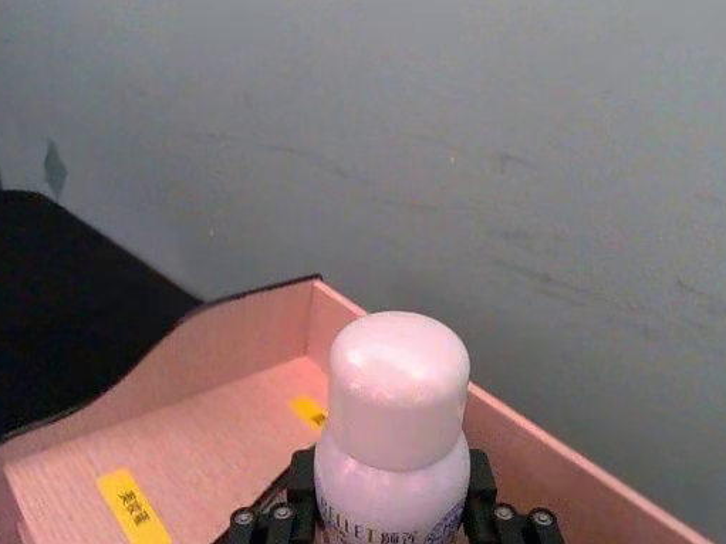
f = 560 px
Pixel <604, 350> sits 30.2 cm from the camera.
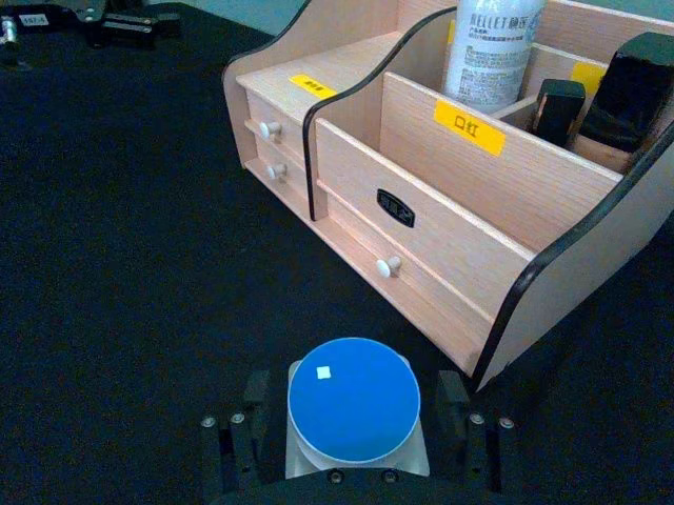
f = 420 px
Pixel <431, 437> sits 21.2 cm from the camera.
